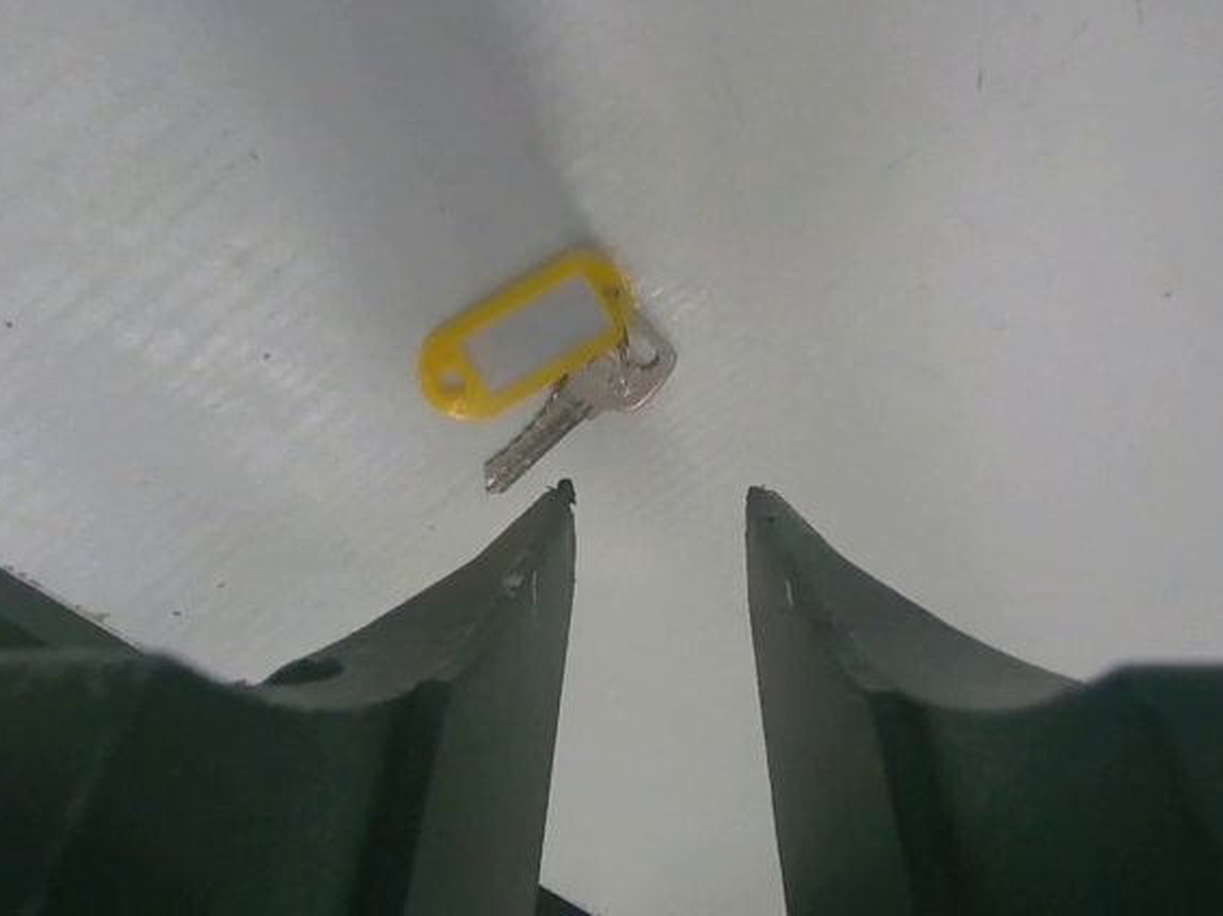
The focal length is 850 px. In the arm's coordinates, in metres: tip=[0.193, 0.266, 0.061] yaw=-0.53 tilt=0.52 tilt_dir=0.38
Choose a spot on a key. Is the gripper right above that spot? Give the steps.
Key: at (623, 376)
Spot straight below the gripper: (587, 392)
Gap right in the image: about 0.008 m
Gap up in the image: about 0.002 m
Image right, in the arm's axes = (cos(yaw), sin(yaw)) = (cos(-0.53), sin(-0.53)) = (0.863, -0.506)
Image up, in the arm's axes = (-sin(yaw), cos(yaw)) = (0.506, 0.863)
Move = gap right * image right + gap up * image up = 0.008 * (0.863, -0.506) + 0.002 * (0.506, 0.863) = (0.008, -0.002) m
New position = tip + move = (0.193, 0.266) + (0.008, -0.002) = (0.201, 0.264) m
Distance to move = sqrt(0.008^2 + (-0.002)^2) = 0.008 m
Lined up (within 0.02 m)? 0.008 < 0.02, so yes
